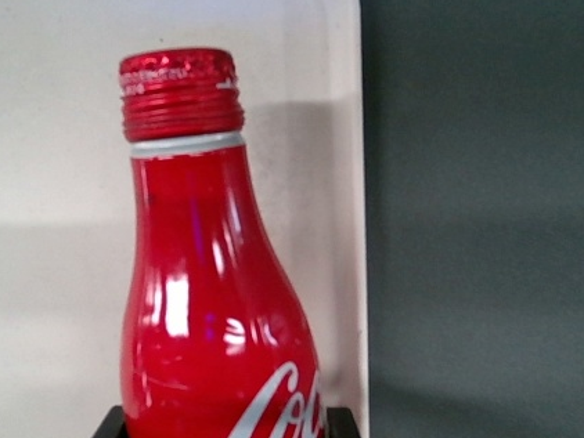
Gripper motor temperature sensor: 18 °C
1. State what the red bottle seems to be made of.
Shiny painted metal, likely aluminium
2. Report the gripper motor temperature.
The gripper motor temperature is 18 °C.
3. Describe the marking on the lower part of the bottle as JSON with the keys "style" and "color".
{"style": "flowing cursive lettering", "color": "white"}
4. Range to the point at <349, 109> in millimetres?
Roughly 185 mm.
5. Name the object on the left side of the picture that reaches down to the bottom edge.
It is a red Coca-Cola bottle with a screw cap.
